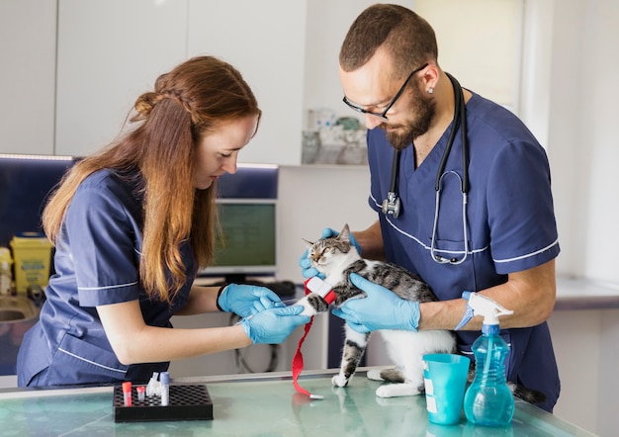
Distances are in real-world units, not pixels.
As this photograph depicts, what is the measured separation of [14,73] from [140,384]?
1.77m

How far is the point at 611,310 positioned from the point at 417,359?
88.3 inches

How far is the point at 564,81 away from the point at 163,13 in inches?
82.0

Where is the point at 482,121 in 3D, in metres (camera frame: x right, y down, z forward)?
(0.41, -0.23, 1.75)

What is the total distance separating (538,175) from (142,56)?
1.90 meters

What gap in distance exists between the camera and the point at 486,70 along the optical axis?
13.2ft

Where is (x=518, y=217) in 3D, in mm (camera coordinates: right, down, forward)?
(457, -3, 1620)

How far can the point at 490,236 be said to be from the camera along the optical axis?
5.48 feet

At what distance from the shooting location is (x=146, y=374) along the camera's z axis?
1698 millimetres

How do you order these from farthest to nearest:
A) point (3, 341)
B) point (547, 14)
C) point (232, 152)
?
point (547, 14)
point (3, 341)
point (232, 152)

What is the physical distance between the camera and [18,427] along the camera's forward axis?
1335mm

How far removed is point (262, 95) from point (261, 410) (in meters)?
1.98

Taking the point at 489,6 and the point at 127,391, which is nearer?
the point at 127,391

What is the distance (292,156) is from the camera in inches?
131

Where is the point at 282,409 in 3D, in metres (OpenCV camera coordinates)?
(-0.06, 0.39, 1.50)

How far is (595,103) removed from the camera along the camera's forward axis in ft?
12.3

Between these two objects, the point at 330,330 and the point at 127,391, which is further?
the point at 330,330

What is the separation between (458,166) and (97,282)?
85 centimetres

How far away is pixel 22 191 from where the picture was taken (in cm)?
332

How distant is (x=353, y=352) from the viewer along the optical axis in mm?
1726

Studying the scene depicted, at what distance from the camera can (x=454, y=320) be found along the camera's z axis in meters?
1.61

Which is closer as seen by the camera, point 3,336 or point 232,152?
point 232,152

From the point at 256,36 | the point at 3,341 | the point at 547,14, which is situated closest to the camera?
the point at 3,341
